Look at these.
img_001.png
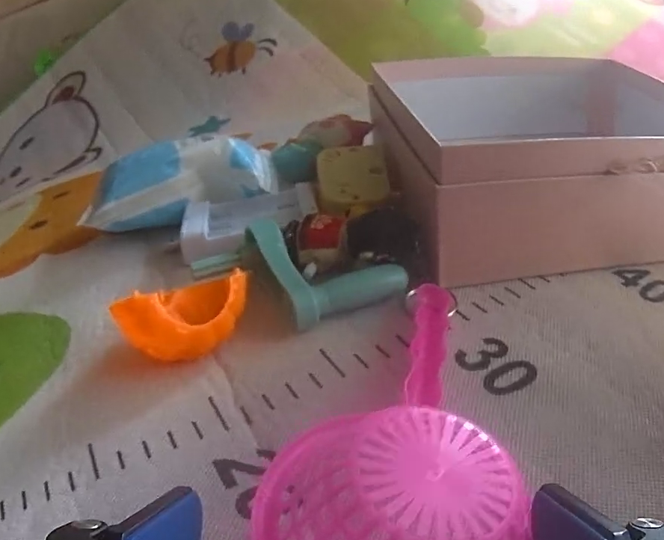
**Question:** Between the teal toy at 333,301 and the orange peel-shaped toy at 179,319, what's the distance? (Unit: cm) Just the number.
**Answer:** 6.4

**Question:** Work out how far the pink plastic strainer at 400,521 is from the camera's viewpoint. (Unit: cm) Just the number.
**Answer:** 11.4

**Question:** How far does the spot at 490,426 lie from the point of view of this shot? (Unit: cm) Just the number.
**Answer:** 18.0

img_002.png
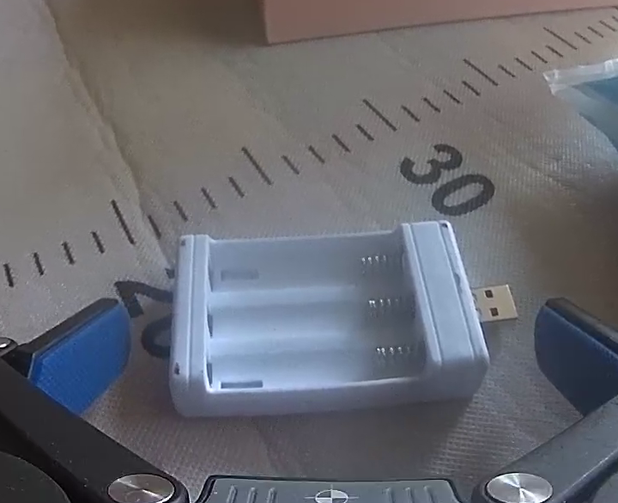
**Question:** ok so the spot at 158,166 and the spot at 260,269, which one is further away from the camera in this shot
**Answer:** spot at 158,166

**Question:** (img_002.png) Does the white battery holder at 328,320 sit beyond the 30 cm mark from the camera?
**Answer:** No

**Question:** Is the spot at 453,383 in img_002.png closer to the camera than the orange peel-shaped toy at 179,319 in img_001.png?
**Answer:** Yes

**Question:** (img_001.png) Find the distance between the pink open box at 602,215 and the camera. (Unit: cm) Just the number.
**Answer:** 23.3

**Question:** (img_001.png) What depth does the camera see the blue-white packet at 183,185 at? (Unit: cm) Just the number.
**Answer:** 31.7

